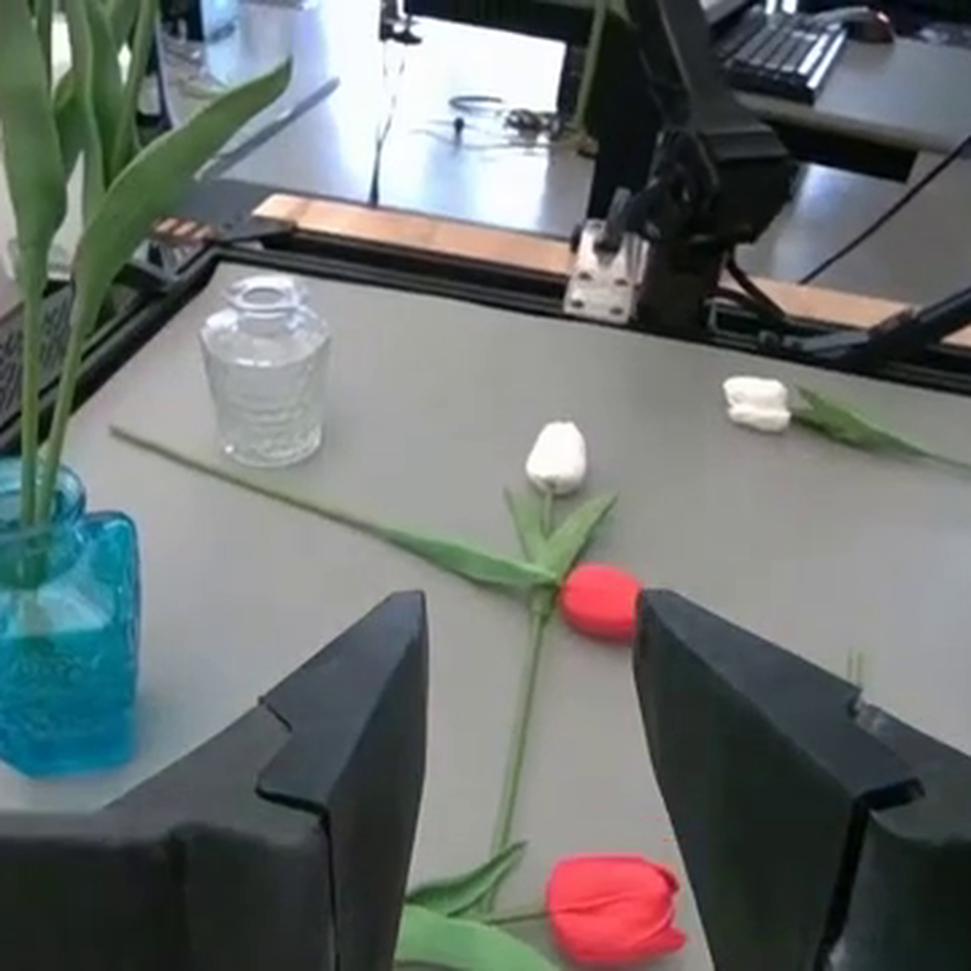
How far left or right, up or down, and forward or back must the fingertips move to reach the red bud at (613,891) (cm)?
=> right by 4.4, down by 17.7, forward by 14.0
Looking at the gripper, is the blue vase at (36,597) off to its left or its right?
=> left
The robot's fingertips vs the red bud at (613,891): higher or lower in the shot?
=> Higher.
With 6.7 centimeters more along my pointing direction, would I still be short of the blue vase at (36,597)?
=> Yes.
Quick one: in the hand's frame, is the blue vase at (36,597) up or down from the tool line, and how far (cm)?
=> down by 7.6
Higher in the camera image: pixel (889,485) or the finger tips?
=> Pixel (889,485).
